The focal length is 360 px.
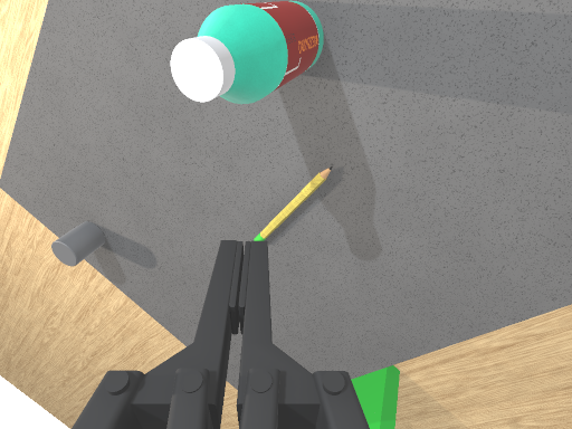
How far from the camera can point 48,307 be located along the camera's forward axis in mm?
2387

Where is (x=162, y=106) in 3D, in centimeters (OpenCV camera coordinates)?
(-13.1, -11.4, 37.6)

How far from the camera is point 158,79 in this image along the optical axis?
362mm

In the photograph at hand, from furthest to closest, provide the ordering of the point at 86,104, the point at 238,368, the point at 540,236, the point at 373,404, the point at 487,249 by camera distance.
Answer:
the point at 373,404, the point at 238,368, the point at 86,104, the point at 487,249, the point at 540,236

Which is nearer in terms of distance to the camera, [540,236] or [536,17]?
[536,17]

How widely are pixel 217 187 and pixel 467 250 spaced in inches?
10.63

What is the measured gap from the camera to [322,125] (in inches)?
12.94

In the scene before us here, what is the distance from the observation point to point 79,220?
0.525m

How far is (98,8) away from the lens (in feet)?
1.127

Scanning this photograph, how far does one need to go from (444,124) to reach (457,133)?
0.013m

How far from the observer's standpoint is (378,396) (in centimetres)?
143.2

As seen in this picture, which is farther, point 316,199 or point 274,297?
point 274,297

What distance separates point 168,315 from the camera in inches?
22.65

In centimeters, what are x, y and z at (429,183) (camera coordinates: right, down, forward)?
(13.0, -2.8, 32.3)

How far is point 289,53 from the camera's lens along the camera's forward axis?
22.2 cm

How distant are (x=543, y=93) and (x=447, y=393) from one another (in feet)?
5.325

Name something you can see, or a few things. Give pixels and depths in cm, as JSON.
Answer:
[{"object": "cylinder", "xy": [78, 244], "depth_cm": 48.6}, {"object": "bottle", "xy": [247, 51], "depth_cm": 19.1}, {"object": "pencil", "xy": [294, 205], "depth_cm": 37.3}]

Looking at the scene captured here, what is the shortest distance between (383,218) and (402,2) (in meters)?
0.186
